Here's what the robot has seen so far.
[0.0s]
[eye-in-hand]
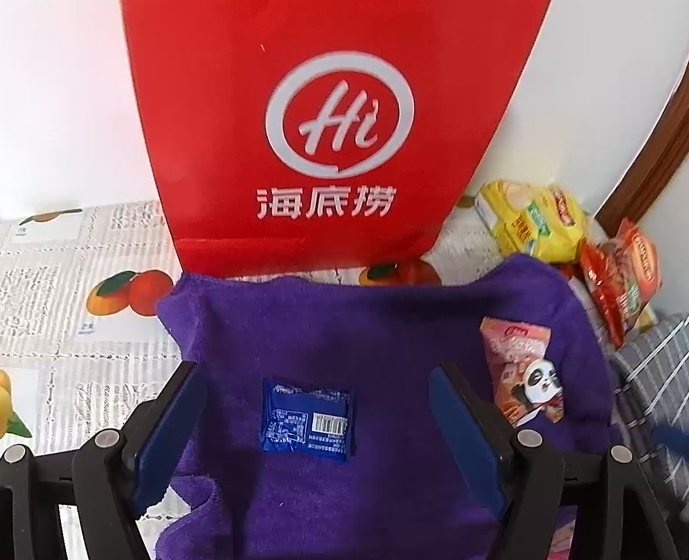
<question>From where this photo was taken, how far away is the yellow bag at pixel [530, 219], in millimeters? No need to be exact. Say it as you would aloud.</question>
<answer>three hundred thirty-eight millimetres</answer>
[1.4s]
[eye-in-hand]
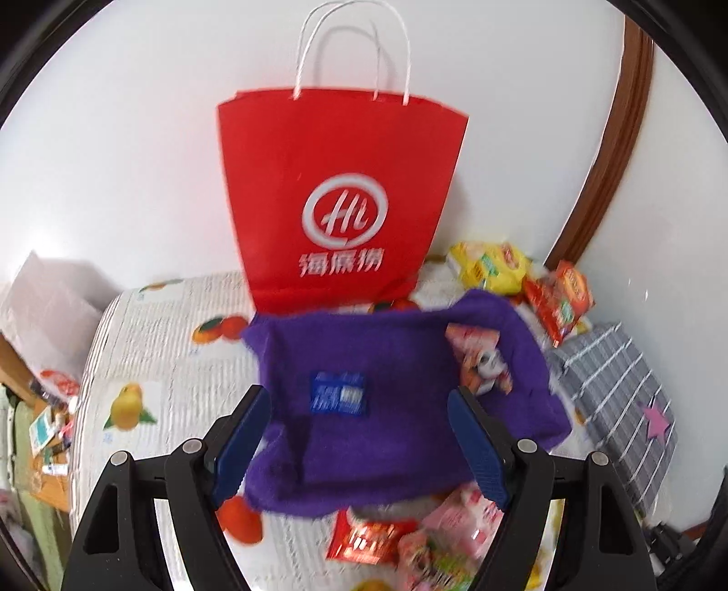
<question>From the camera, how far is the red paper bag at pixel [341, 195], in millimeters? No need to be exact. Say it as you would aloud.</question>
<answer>two hundred forty-seven millimetres</answer>
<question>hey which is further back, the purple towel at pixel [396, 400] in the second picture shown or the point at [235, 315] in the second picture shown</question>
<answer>the point at [235, 315] in the second picture shown</answer>
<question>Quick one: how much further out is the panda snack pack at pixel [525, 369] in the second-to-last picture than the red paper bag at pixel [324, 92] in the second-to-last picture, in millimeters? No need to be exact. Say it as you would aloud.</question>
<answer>sixty-three millimetres</answer>
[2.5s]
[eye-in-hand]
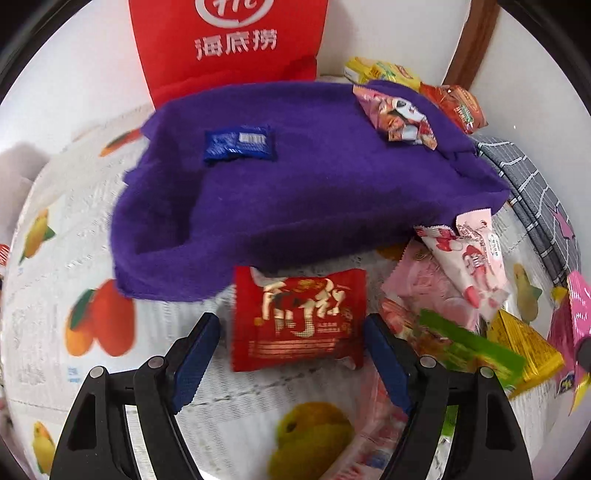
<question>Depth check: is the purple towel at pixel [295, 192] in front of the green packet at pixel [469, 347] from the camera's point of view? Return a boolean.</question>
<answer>false</answer>
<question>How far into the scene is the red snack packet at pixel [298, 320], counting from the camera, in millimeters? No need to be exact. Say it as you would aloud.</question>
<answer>one hundred six millimetres</answer>
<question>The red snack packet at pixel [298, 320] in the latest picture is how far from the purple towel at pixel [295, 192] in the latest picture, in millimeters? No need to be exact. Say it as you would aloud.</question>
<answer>ninety-five millimetres</answer>
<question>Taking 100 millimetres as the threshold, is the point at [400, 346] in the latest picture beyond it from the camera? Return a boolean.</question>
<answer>false</answer>
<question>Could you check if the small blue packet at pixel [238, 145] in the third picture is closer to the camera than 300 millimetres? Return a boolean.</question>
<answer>true</answer>
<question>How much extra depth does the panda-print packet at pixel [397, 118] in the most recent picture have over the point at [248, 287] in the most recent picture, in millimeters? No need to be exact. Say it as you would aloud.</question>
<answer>fifty-eight millimetres</answer>
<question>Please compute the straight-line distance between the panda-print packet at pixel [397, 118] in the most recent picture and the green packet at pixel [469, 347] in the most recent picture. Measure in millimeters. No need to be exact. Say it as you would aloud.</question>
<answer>one hundred ninety-four millimetres</answer>
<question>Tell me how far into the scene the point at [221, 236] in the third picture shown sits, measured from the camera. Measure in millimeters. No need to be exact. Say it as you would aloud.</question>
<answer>one hundred two millimetres</answer>
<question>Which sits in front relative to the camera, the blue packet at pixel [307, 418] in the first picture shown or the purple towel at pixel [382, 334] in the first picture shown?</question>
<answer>the blue packet</answer>
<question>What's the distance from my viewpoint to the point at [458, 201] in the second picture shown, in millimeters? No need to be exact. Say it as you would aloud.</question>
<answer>four hundred twenty-two millimetres</answer>
